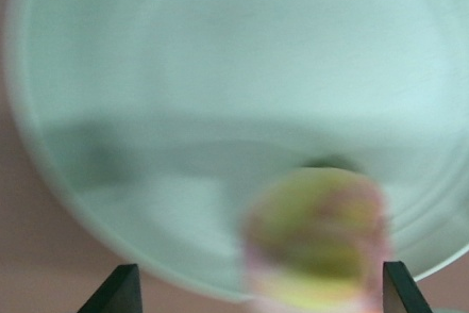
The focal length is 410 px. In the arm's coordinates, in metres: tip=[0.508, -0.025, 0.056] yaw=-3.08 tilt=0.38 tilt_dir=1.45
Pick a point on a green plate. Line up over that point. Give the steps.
Green plate: pixel (266, 25)
Where the gripper would land: (262, 271)
Gap right in the picture ~ -0.001 m
Gap up in the picture ~ 0.085 m
Picture right, in the arm's axes = (cos(yaw), sin(yaw)) = (cos(-3.08), sin(-3.08)) = (-0.998, -0.062)
Picture up, in the arm's axes = (-sin(yaw), cos(yaw)) = (0.062, -0.998)
Move = gap right * picture right + gap up * picture up = -0.001 * (-0.998, -0.062) + 0.085 * (0.062, -0.998) = (0.006, -0.085) m
Goal = tip + move = (0.508, -0.025) + (0.006, -0.085) = (0.514, -0.110) m
Length of the move = sqrt(0.006**2 + (-0.085)**2) = 0.085 m
Lined up to begin with (within 0.02 m)? 0.085 >= 0.02, so no
